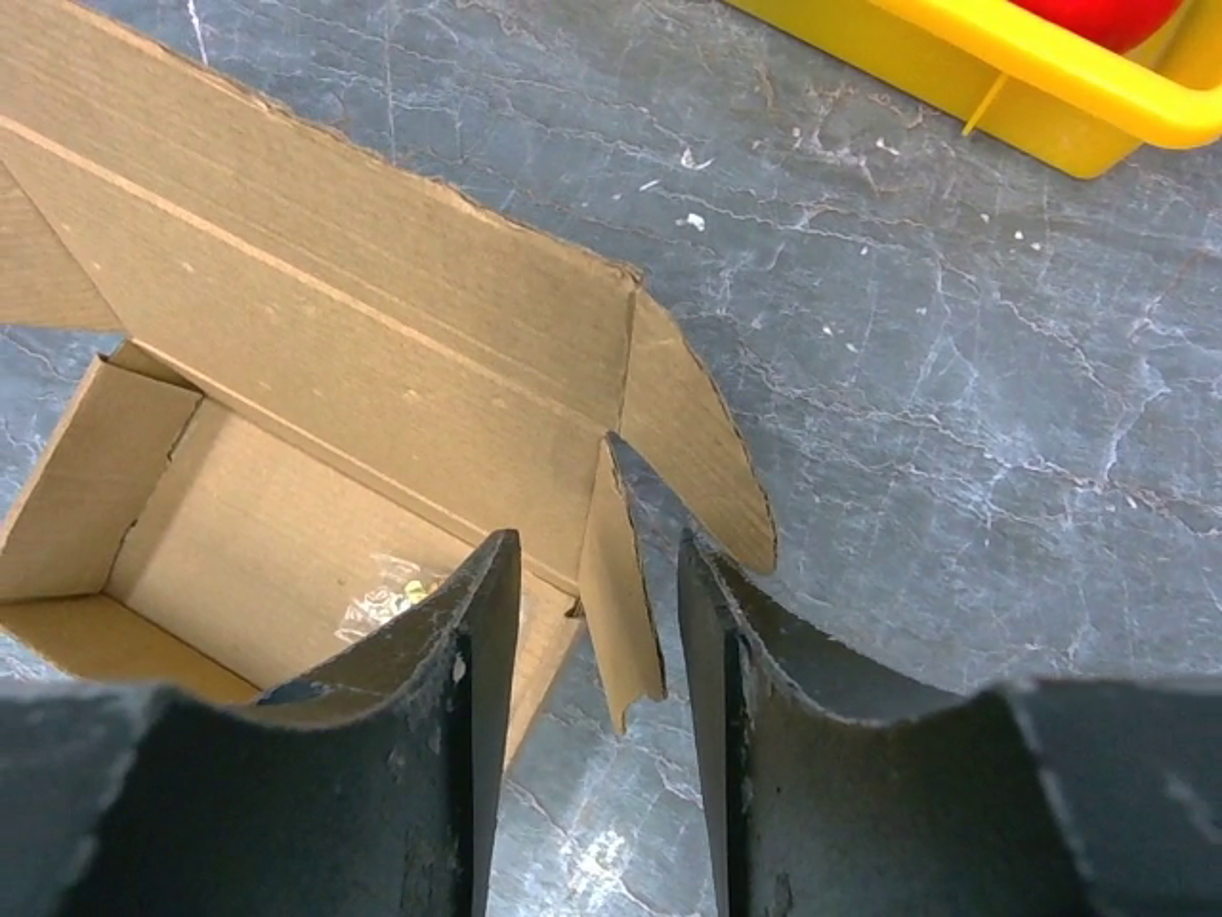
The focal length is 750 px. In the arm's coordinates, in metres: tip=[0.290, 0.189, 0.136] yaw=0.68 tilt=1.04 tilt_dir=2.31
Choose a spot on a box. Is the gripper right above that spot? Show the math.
Box: at (1028, 85)
Going straight down, the gripper lands at: (633, 562)
Gap right in the image ≈ 0.130 m
Gap up in the image ≈ 0.147 m
Image right, in the arm's axes = (cos(yaw), sin(yaw)) = (cos(0.68), sin(0.68)) = (0.778, 0.629)
Image up, in the arm's axes = (-sin(yaw), cos(yaw)) = (-0.629, 0.778)
Move = gap right × image right + gap up × image up = 0.130 × (0.778, 0.629) + 0.147 × (-0.629, 0.778) = (0.009, 0.196) m
New position = tip + move = (0.290, 0.189) + (0.009, 0.196) = (0.299, 0.385) m
Distance to move = √(0.009² + 0.196²) = 0.196 m
Lined up (within 0.02 m)? 0.196 ≥ 0.02, so no
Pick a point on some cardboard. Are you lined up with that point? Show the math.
Cardboard: at (367, 367)
Going straight down, the gripper lands at: (633, 562)
Gap right in the image ≈ -0.057 m
Gap up in the image ≈ 0.044 m
Image right, in the arm's axes = (cos(yaw), sin(yaw)) = (cos(0.68), sin(0.68)) = (0.778, 0.629)
Image up, in the arm's axes = (-sin(yaw), cos(yaw)) = (-0.629, 0.778)
Move = gap right × image right + gap up × image up = -0.057 × (0.778, 0.629) + 0.044 × (-0.629, 0.778) = (-0.072, -0.002) m
New position = tip + move = (0.290, 0.189) + (-0.072, -0.002) = (0.218, 0.187) m
Distance to move = √((-0.072)² + (-0.002)²) = 0.072 m
Lined up (within 0.02 m)? 0.072 ≥ 0.02, so no
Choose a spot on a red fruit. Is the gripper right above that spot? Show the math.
Red fruit: at (1114, 33)
Going straight down, the gripper lands at: (633, 562)
Gap right in the image ≈ 0.156 m
Gap up in the image ≈ 0.159 m
Image right, in the arm's axes = (cos(yaw), sin(yaw)) = (cos(0.68), sin(0.68)) = (0.778, 0.629)
Image up, in the arm's axes = (-sin(yaw), cos(yaw)) = (-0.629, 0.778)
Move = gap right × image right + gap up × image up = 0.156 × (0.778, 0.629) + 0.159 × (-0.629, 0.778) = (0.021, 0.222) m
New position = tip + move = (0.290, 0.189) + (0.021, 0.222) = (0.311, 0.411) m
Distance to move = √(0.021² + 0.222²) = 0.223 m
Lined up (within 0.02 m)? 0.223 ≥ 0.02, so no
